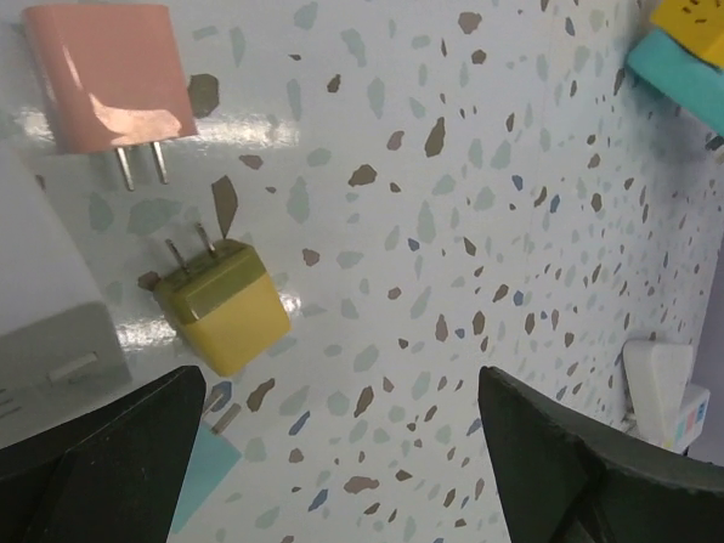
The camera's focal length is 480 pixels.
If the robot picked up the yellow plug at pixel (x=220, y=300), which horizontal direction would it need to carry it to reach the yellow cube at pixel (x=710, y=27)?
right
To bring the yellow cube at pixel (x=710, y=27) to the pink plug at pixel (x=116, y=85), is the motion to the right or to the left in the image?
left
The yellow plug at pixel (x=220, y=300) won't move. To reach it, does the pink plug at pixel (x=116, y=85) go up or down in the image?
down
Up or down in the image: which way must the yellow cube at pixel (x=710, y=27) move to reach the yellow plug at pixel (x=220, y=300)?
down
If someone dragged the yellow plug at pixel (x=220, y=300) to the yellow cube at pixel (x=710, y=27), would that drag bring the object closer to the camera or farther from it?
farther
